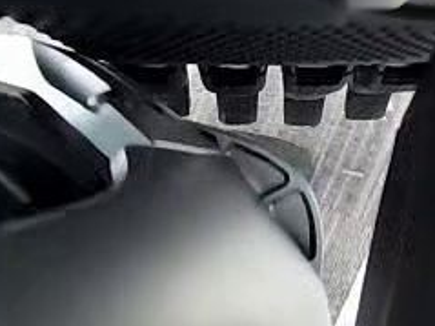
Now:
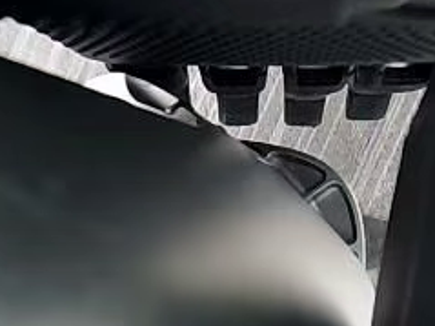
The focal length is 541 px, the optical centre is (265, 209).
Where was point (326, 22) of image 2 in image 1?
on the gripper
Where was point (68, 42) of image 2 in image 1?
on the gripper
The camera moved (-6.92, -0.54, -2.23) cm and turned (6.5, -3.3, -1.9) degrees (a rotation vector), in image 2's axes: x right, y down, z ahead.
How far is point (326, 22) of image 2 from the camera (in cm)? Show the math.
In image 1: it moves with the camera, so can't triangulate
Depth by eye: about 6.8 cm
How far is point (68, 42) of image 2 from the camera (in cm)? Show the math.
In image 1: it moves with the camera, so can't triangulate
Depth by eye: about 8.5 cm
